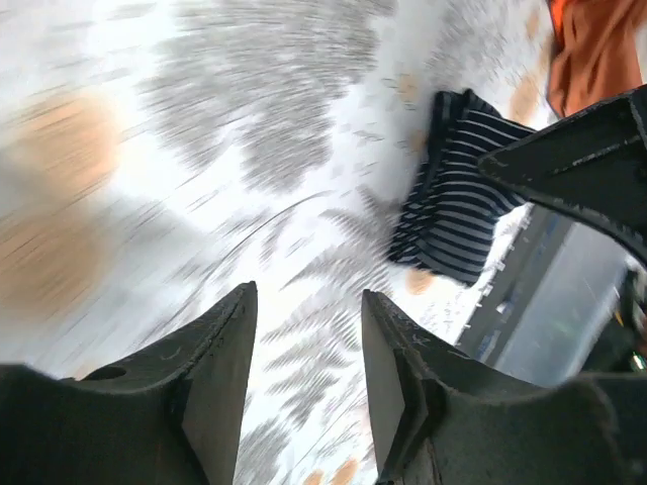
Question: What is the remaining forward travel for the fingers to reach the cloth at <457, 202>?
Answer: 107 mm

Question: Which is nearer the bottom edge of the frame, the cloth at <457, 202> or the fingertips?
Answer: the fingertips

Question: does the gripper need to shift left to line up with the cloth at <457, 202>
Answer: no

